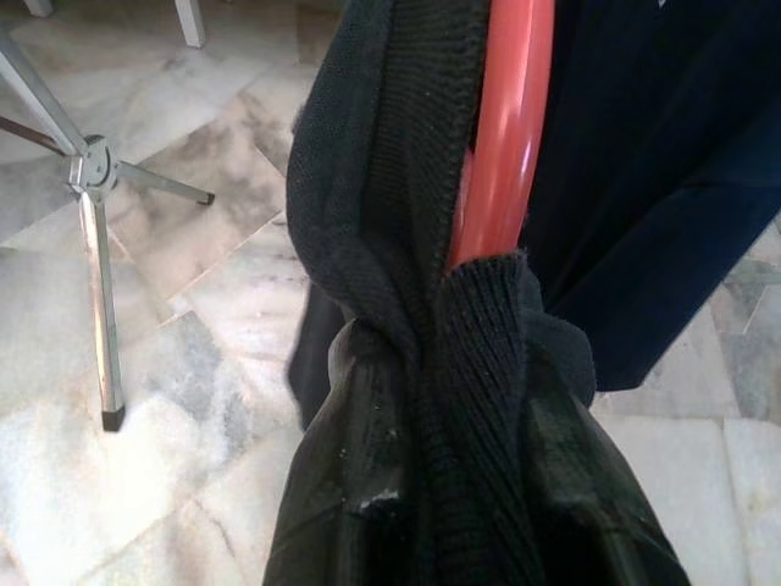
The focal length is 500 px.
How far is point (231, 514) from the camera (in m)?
0.706
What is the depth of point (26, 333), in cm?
81.3
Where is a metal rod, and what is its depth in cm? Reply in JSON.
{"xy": [90, 204], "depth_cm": 65.8}
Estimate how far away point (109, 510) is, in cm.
69.4
